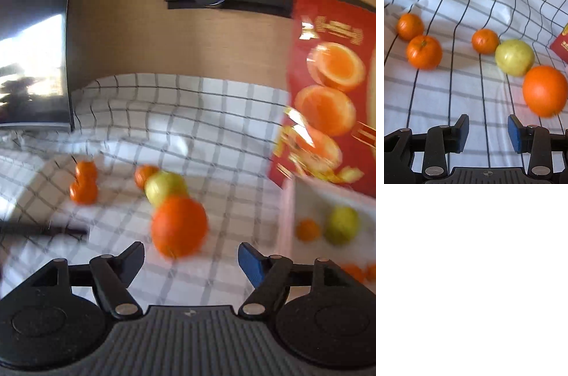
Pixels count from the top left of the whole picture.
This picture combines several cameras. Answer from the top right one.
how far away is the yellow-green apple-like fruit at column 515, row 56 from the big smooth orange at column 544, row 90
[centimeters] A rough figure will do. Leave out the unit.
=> 7
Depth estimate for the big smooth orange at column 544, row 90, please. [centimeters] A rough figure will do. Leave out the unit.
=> 24
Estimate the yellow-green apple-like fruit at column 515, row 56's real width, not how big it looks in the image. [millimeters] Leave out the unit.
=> 60
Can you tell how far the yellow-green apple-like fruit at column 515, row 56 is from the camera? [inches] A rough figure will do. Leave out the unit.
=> 10
